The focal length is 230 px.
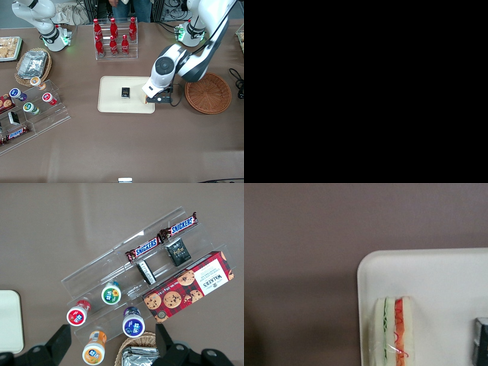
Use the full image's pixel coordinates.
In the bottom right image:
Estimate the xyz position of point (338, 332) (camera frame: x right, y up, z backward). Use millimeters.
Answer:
(-43, -89, -354)

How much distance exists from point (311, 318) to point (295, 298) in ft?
0.129

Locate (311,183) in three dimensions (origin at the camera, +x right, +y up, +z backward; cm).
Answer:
(-7.3, 12.1, -32.5)

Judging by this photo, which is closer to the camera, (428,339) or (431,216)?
(431,216)

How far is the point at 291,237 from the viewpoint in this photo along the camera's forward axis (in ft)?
1.108

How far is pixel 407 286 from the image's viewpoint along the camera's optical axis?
1.091 feet

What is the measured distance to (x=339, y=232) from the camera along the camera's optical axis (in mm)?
331

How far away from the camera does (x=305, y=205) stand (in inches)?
12.98

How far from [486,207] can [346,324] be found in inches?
9.95

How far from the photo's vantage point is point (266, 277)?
0.350 m

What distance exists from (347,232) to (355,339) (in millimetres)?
161

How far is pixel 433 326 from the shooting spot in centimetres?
33.8

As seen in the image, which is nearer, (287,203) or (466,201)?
(466,201)

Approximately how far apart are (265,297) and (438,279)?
259 mm

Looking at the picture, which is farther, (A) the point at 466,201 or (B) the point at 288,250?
(B) the point at 288,250

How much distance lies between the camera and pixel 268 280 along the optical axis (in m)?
0.350

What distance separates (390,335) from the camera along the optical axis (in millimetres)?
305
